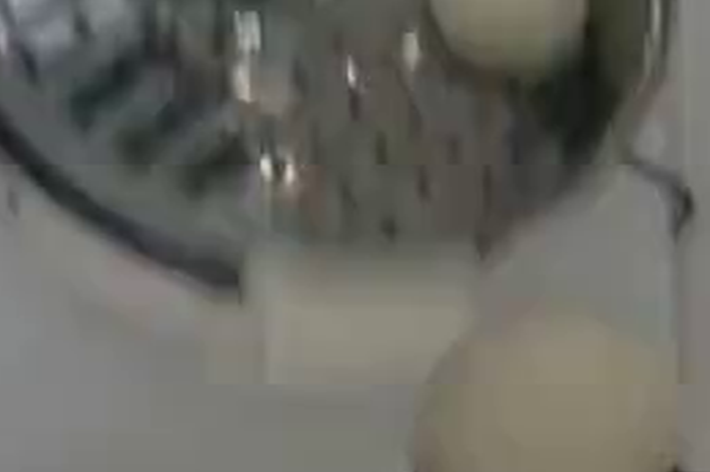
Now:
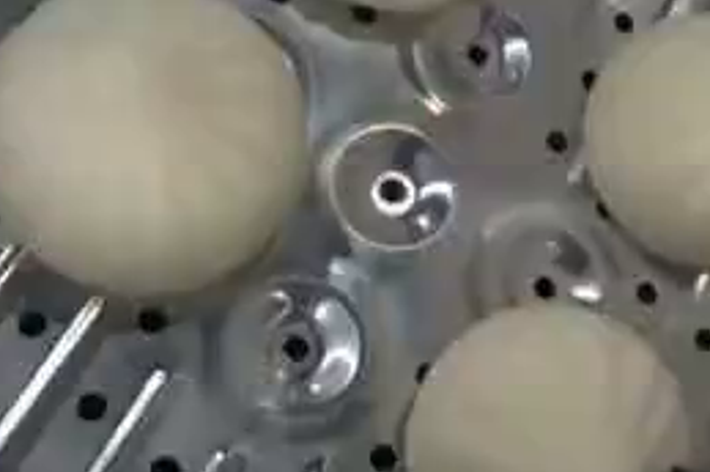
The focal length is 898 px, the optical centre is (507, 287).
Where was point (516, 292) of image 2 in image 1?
[366, 43]
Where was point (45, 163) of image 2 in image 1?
out of view
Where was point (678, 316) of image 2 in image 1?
[467, 90]
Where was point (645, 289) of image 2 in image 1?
[450, 70]
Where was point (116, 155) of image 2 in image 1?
out of view
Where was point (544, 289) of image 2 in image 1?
[384, 49]
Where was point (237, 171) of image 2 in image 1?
out of view
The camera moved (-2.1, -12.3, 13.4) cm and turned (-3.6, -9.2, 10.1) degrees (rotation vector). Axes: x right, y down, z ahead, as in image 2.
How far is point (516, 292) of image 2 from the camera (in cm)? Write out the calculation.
Same point in image 1: (366, 43)
Lens distortion: small
With the camera's turn undone = (366, 43) rotated by (3.6, 9.2, -10.1) degrees = (464, 2)
Parallax in y = 2 − 292 = -290 px
Pixels from centre = 2 − 287 = -285 px
Depth = (focal length × move down − pixels from centre × move ahead) / parallax = (898 × (-12.3) − (-285) × 13.4) / (-290) = (-11045.4 − (-3819)) / (-290) = -7226.4 / (-290) = 24.9 cm
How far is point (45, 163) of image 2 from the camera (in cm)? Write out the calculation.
Same point in image 1: out of view, so can't triangulate
Estimated depth ≈ 18.6 cm
